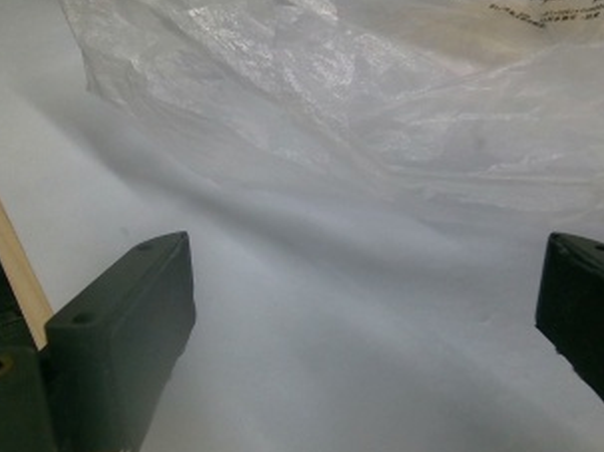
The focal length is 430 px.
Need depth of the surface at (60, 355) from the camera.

2.6 inches

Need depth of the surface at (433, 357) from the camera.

5.3 inches

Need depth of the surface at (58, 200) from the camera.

8.3 inches

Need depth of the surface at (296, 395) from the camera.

5.3 inches

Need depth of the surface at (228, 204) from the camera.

7.5 inches

